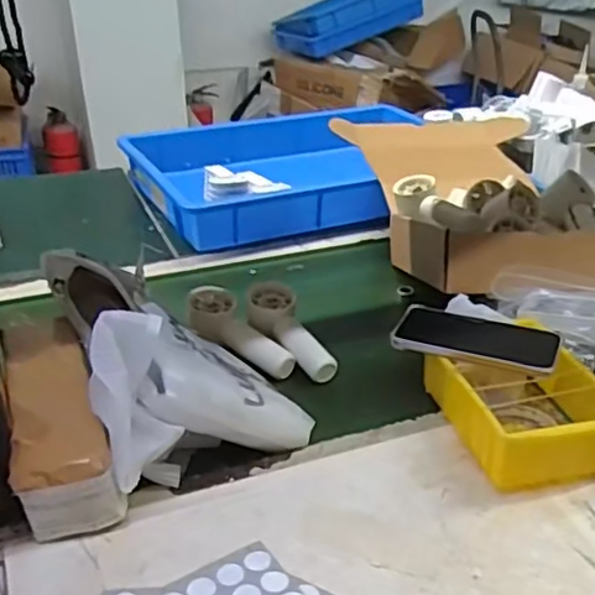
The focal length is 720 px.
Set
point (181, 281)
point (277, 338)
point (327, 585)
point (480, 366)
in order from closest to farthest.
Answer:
point (327, 585) → point (480, 366) → point (277, 338) → point (181, 281)

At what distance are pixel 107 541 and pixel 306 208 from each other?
0.634 meters

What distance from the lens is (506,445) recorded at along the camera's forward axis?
23.49 inches

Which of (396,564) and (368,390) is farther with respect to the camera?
(368,390)

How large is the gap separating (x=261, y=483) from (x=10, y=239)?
0.632 meters

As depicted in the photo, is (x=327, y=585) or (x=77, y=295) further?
(x=77, y=295)

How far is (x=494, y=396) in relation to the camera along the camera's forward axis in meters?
0.708

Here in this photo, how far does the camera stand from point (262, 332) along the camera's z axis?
32.68 inches

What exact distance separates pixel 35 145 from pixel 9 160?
17.6cm

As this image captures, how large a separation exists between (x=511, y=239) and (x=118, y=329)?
49.6cm

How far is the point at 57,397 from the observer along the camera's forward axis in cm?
59.9

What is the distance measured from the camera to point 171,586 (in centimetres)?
53.0

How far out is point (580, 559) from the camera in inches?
21.98

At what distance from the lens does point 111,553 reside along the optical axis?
0.558 meters

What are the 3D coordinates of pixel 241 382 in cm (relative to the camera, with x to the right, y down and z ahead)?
(-4.9, 7.6, 63.0)

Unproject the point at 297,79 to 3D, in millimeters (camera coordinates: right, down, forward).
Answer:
(3, -826, 2858)

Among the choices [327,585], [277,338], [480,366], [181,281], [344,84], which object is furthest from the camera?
[344,84]

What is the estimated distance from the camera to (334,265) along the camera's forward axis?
3.397 feet

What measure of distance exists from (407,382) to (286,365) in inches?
5.34

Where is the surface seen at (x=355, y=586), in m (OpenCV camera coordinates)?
(0.045, 0.225, 0.533)

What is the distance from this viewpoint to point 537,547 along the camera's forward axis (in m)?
0.569

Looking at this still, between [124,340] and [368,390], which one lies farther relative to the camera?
[368,390]

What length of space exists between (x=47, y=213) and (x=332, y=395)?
1.988ft
